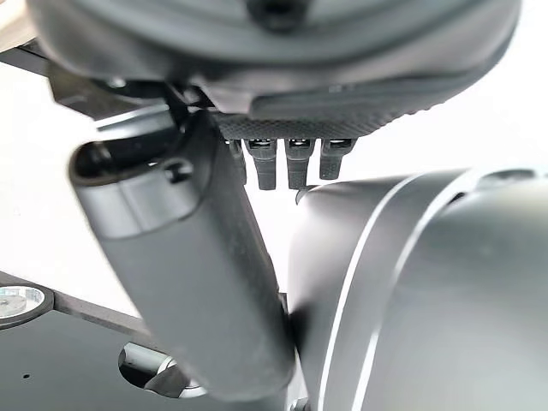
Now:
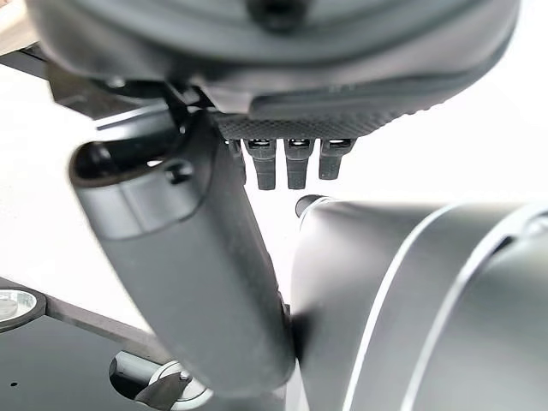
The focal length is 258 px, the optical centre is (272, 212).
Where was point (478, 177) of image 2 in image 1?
[476, 166]
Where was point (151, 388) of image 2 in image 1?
[159, 377]
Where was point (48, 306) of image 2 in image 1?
[56, 300]
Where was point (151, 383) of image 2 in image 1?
[159, 372]
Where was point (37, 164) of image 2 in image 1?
[38, 162]
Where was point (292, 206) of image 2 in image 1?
[292, 202]
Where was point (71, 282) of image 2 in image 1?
[77, 278]
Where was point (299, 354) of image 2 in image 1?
[295, 339]
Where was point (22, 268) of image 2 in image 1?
[29, 265]
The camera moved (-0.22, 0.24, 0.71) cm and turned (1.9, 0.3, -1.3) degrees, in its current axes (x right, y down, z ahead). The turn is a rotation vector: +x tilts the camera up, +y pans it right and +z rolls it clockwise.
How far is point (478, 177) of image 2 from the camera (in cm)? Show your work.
Same point in image 1: (476, 166)
Lens distortion: small
With the camera's turn undone = (476, 166) rotated by (-1.9, -0.3, 1.3) degrees = (474, 180)
Shift in x = 474 - 478 = -4 px, too small to triangulate
Depth ≈ 48.6 cm
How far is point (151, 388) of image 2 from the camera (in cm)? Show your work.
Same point in image 1: (159, 377)
Lens distortion: small
With the camera's turn undone = (159, 377) rotated by (-1.9, -0.3, 1.3) degrees = (151, 387)
Shift in y = 387 - 388 = -1 px, too small to triangulate
Depth ≈ 51.0 cm
